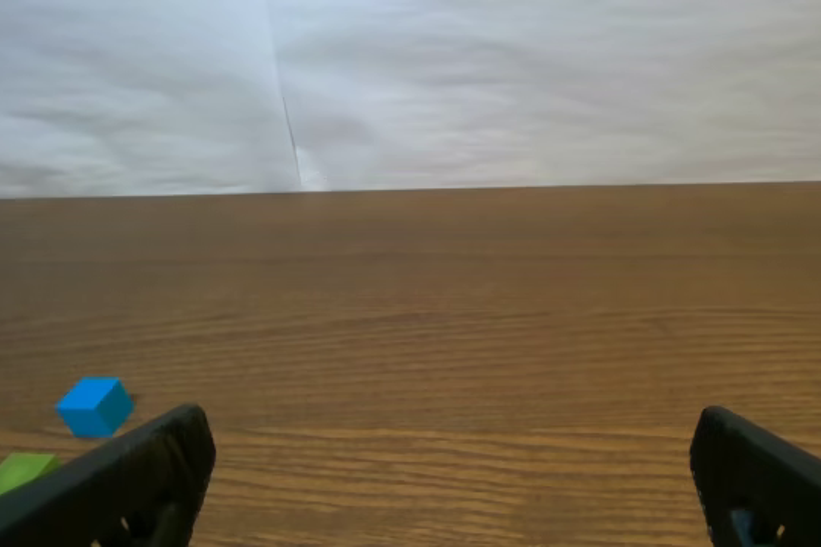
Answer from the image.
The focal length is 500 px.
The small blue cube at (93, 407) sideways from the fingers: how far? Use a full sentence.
The lateral shift required before the jaws line up with the small blue cube at (93, 407) is 22.5 centimetres left.

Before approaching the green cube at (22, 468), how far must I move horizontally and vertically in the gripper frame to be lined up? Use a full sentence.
To center the green cube at (22, 468) on the tool axis, the gripper moves 23.1 centimetres left and 14.0 centimetres down.

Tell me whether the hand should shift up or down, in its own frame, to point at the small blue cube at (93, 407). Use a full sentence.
To aim directly at the small blue cube at (93, 407), the end effector must shift, in its own frame, down.

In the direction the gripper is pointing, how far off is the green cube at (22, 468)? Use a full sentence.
Counting only the direction the gripper points, the green cube at (22, 468) is ahead of the jaw tips by 10.6 centimetres.

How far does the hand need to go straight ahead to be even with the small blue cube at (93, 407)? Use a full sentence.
Moving straight along its axis, the tool tip reaches the level of the small blue cube at (93, 407) after 15.4 centimetres.

